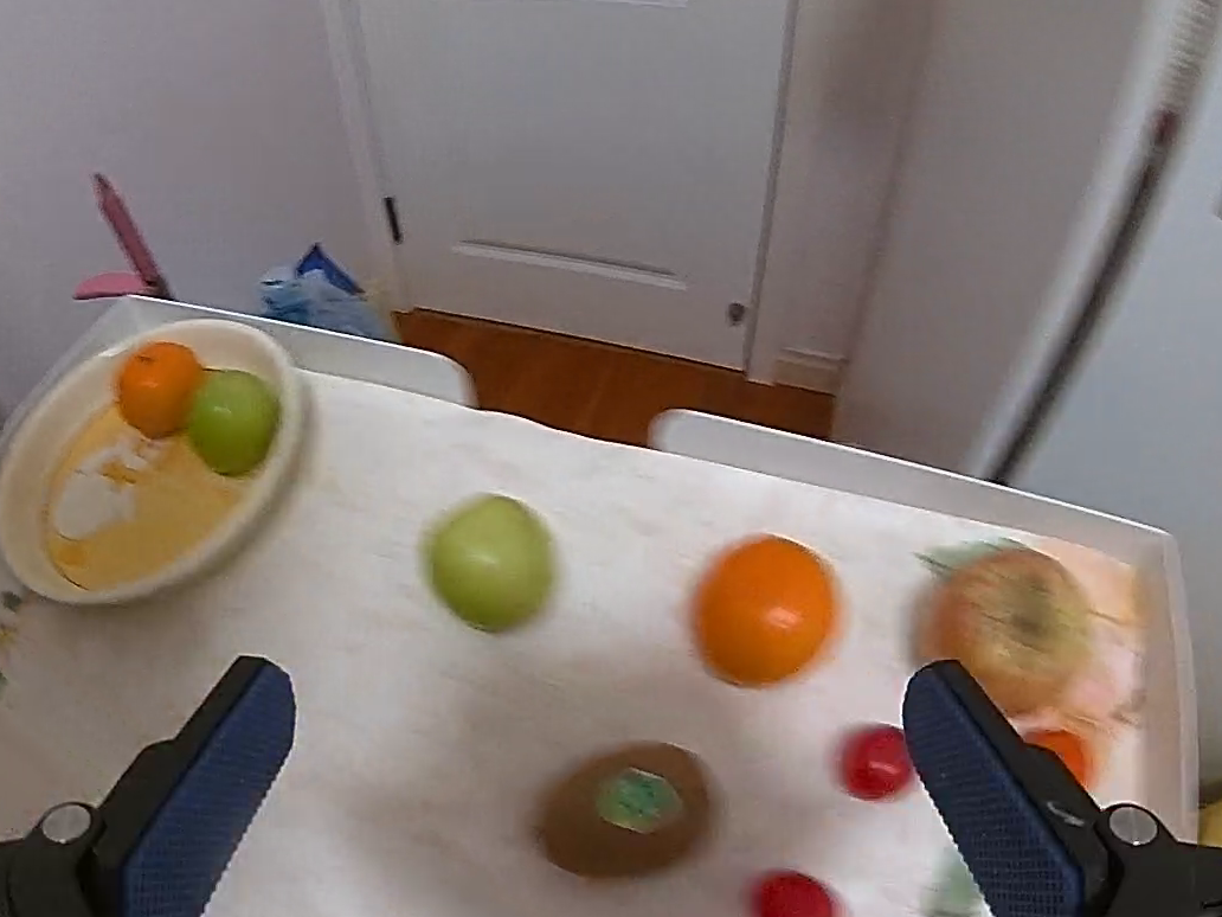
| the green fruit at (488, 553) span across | 51 millimeters. |
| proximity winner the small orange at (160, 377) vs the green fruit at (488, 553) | The green fruit. |
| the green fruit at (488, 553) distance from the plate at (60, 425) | 307 millimeters. |
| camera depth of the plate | 365 millimeters. |
